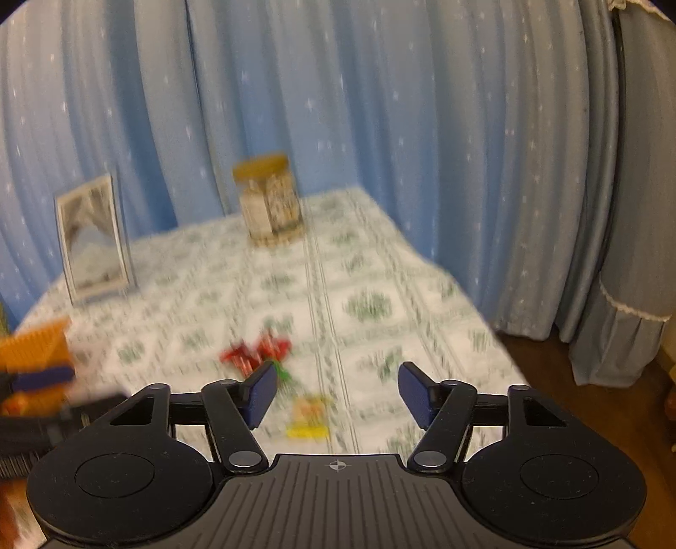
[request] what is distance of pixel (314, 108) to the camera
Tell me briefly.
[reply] Measured from the camera, pixel (314, 108) is 0.629 meters away.
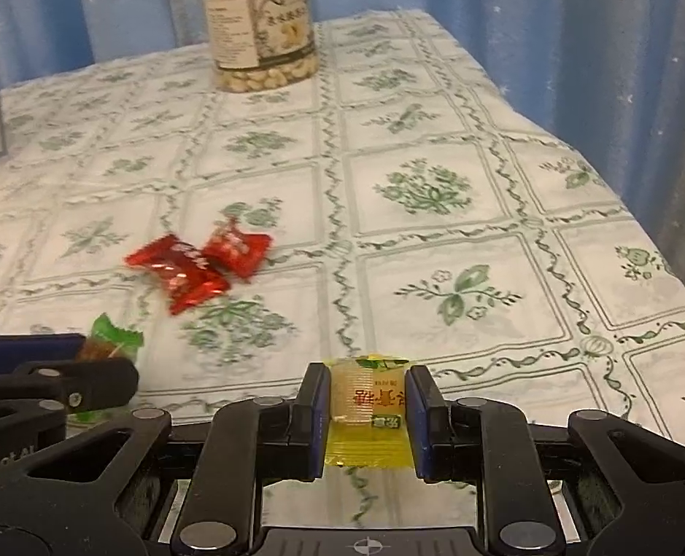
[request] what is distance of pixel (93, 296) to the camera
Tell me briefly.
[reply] Measured from the camera, pixel (93, 296) is 0.271 meters away.
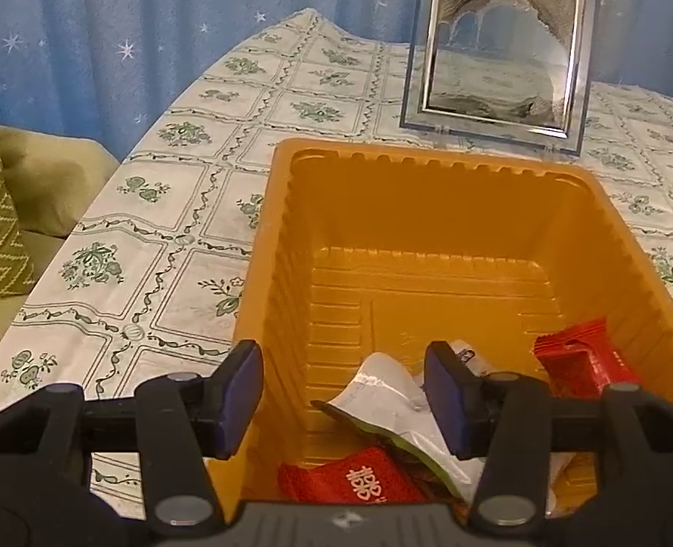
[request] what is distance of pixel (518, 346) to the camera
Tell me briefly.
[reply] Measured from the camera, pixel (518, 346) is 0.309 meters away.
